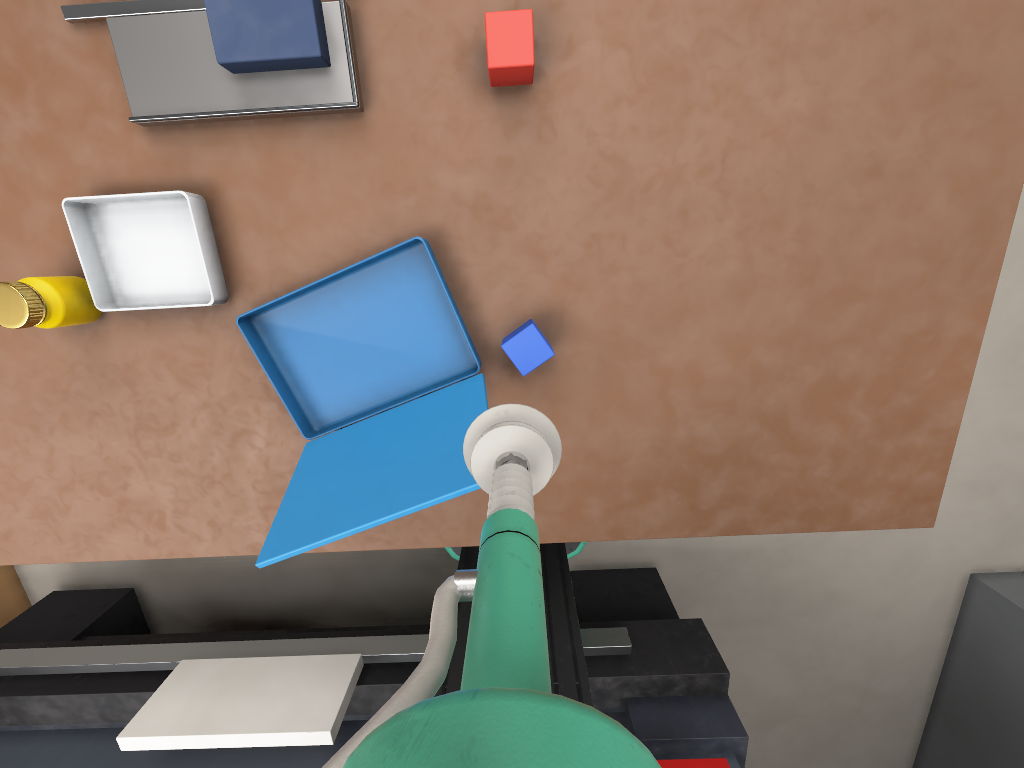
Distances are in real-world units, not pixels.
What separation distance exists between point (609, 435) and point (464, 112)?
443 mm

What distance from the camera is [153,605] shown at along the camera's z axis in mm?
1642

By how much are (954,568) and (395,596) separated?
212.8 centimetres

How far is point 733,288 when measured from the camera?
525 millimetres

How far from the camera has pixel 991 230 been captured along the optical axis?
50.3 centimetres

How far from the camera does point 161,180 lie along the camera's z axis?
19.56 inches

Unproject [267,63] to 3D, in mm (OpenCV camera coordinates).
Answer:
(-257, -337, 434)

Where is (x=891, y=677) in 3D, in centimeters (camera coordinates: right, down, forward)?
(156.7, 121.2, 170.7)

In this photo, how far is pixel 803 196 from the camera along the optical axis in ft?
1.624

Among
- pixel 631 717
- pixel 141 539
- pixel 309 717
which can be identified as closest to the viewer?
pixel 141 539

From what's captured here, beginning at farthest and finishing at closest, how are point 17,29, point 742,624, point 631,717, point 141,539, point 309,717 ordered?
point 742,624, point 631,717, point 309,717, point 141,539, point 17,29

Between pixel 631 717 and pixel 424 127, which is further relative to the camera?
pixel 631 717

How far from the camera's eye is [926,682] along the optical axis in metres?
1.713

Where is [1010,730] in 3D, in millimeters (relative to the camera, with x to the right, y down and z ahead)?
(1755, 1220, 1456)

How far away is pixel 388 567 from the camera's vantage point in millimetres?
1581

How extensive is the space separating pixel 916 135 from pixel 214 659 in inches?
67.68

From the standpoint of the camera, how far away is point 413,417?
1.663 feet

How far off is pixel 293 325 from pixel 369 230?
16.1cm

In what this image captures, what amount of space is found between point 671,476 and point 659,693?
0.815m

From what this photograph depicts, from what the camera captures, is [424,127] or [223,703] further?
[223,703]

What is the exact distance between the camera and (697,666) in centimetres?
105.9

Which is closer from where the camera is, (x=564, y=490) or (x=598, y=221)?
(x=598, y=221)

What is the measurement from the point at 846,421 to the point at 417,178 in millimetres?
654
